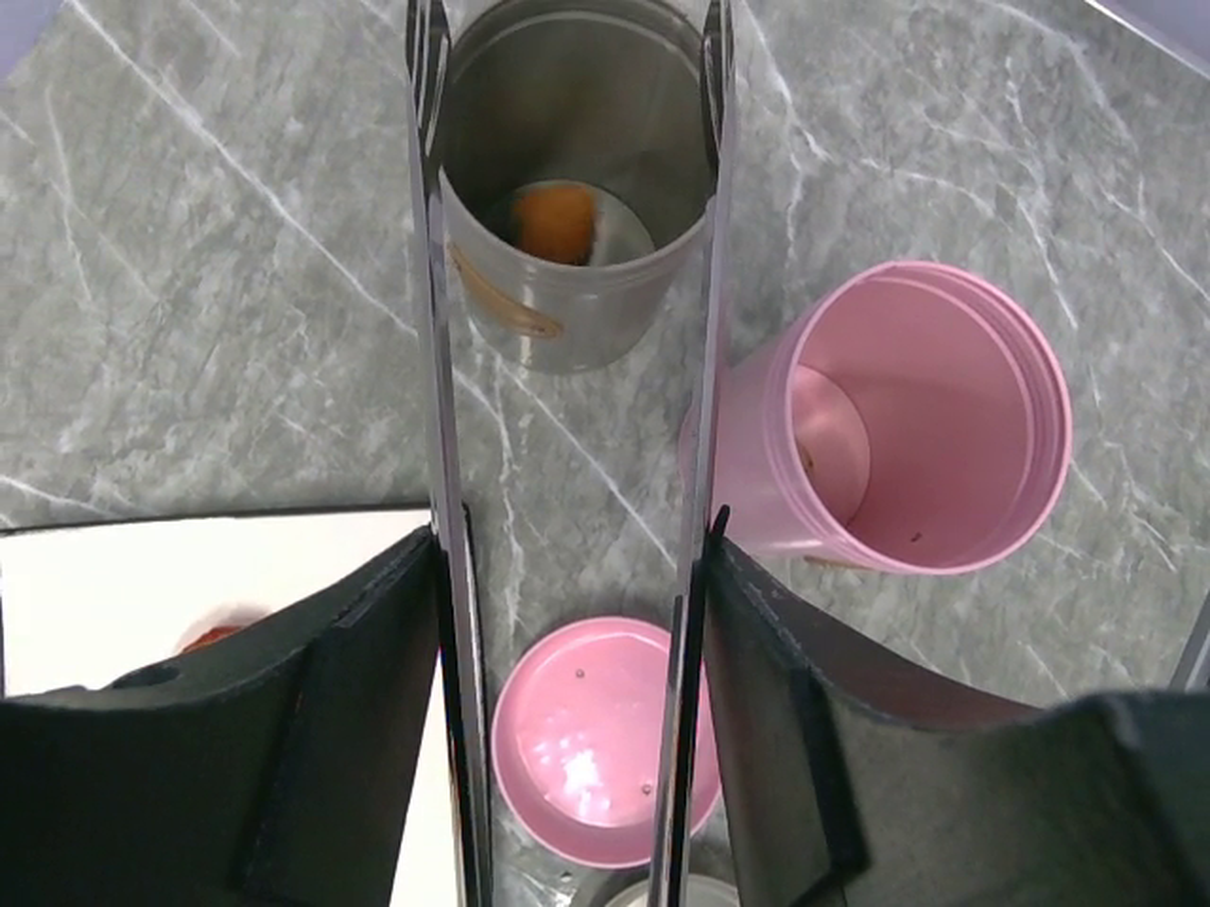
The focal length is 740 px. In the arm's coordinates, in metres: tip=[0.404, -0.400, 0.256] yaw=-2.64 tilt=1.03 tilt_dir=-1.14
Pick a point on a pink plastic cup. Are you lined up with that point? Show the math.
Pink plastic cup: at (757, 475)
Going straight down, the gripper lands at: (541, 559)
Error right in the picture: about 0.075 m
Error up in the picture: about 0.031 m
Picture right, in the arm's axes = (cos(yaw), sin(yaw)) = (cos(-2.64), sin(-2.64)) = (-0.877, -0.481)
Picture up, in the arm's axes = (-sin(yaw), cos(yaw)) = (0.481, -0.877)
Move = error right * picture right + error up * picture up = 0.075 * (-0.877, -0.481) + 0.031 * (0.481, -0.877) = (-0.051, -0.063) m
Target = tip + move = (0.404, -0.400) + (-0.051, -0.063) = (0.353, -0.463) m
Length of the move = sqrt((-0.051)^2 + (-0.063)^2) = 0.081 m
Lined up (within 0.02 m)? 0.081 >= 0.02, so no
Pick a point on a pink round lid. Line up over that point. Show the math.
Pink round lid: at (577, 747)
Going straight down, the gripper lands at: (541, 559)
Error right in the picture: about 0.020 m
Error up in the picture: about -0.093 m
Picture right, in the arm's axes = (cos(yaw), sin(yaw)) = (cos(-2.64), sin(-2.64)) = (-0.877, -0.481)
Picture up, in the arm's axes = (-sin(yaw), cos(yaw)) = (0.481, -0.877)
Move = error right * picture right + error up * picture up = 0.020 * (-0.877, -0.481) + (-0.093) * (0.481, -0.877) = (-0.062, 0.072) m
Target = tip + move = (0.404, -0.400) + (-0.062, 0.072) = (0.342, -0.328) m
Length of the move = sqrt((-0.062)^2 + 0.072^2) = 0.095 m
Lined up already (within 0.02 m)? 0.095 >= 0.02, so no
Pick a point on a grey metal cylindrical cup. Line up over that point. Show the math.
Grey metal cylindrical cup: at (570, 331)
Going straight down, the gripper lands at: (541, 559)
Error right in the picture: about 0.007 m
Error up in the picture: about 0.092 m
Picture right, in the arm's axes = (cos(yaw), sin(yaw)) = (cos(-2.64), sin(-2.64)) = (-0.877, -0.481)
Picture up, in the arm's axes = (-sin(yaw), cos(yaw)) = (0.481, -0.877)
Move = error right * picture right + error up * picture up = 0.007 * (-0.877, -0.481) + 0.092 * (0.481, -0.877) = (0.038, -0.084) m
Target = tip + move = (0.404, -0.400) + (0.038, -0.084) = (0.442, -0.484) m
Length of the move = sqrt(0.038^2 + (-0.084)^2) = 0.092 m
Lined up already (within 0.02 m)? 0.092 >= 0.02, so no
